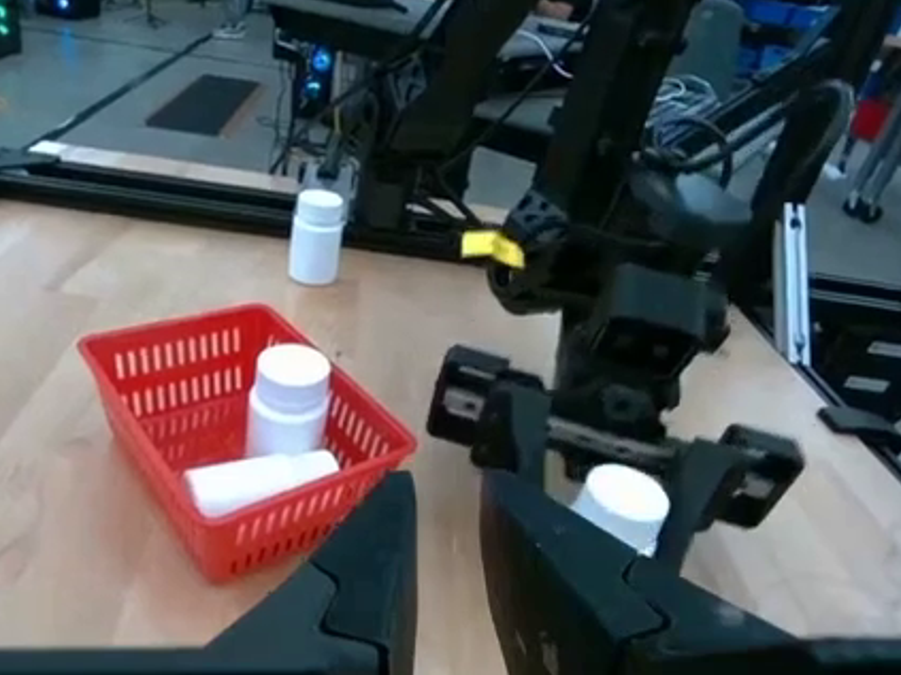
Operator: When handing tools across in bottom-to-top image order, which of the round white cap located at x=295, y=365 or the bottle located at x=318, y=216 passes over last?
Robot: the bottle
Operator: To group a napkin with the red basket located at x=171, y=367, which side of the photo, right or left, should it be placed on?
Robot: left
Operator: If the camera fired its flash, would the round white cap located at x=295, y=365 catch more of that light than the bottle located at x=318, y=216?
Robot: yes
